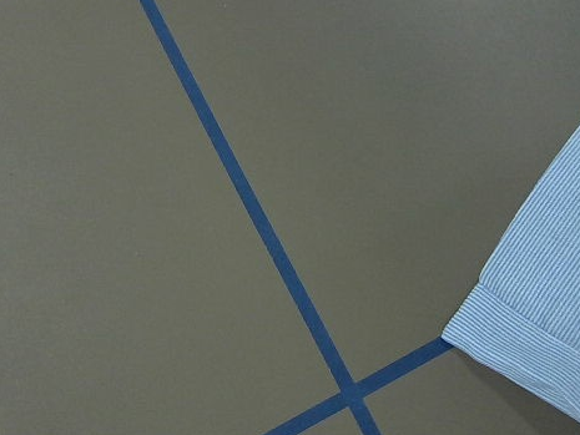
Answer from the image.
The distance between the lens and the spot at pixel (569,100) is 401mm.
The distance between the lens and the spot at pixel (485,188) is 393mm.
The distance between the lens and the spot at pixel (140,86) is 444mm.
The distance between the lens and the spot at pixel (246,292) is 396mm.
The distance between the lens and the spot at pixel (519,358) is 357mm.
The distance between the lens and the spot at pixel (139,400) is 387mm.
